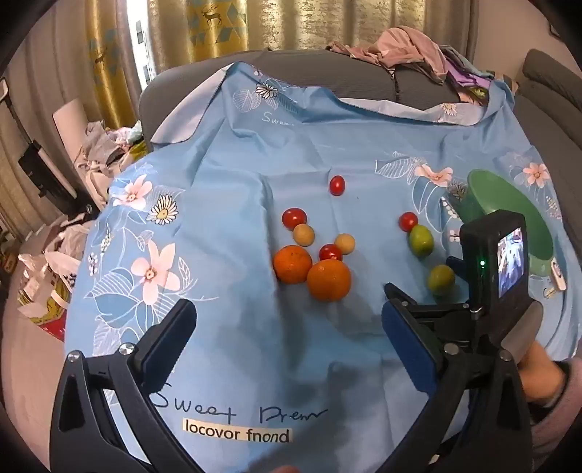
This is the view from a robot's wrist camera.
A grasp on the brighter orange at x=330, y=276 requires a jaw opening of about 0.044 m.
Checking the green fruit at x=421, y=242 against the blue flowered cloth, the one with less depth is the blue flowered cloth.
